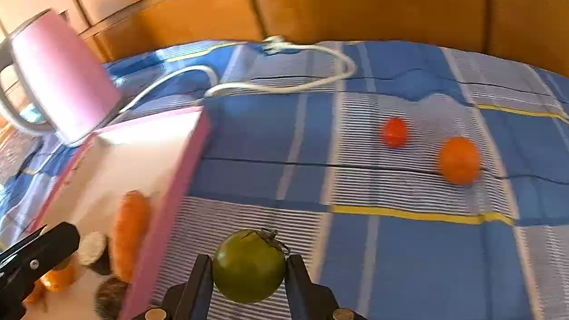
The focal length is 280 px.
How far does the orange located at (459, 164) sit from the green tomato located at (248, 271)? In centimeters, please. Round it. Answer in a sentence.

The Euclidean distance from the green tomato located at (248, 271) to the orange located at (459, 164) measures 18 cm.

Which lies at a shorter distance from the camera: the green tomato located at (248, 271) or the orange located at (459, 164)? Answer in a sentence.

Looking at the green tomato located at (248, 271) and the orange located at (459, 164), the camera sits closer to the green tomato.

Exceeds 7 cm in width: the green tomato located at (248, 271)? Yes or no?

no

